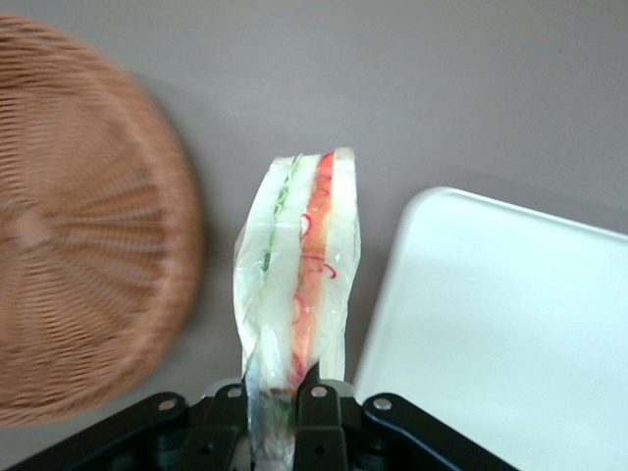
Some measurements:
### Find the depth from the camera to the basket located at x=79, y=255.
306 millimetres

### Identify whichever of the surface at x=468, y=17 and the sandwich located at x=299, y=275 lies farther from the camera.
the surface at x=468, y=17

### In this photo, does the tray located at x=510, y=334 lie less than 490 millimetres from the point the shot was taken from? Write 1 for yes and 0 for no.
1

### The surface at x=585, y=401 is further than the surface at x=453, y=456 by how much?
252 millimetres

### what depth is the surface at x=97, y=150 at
296 millimetres

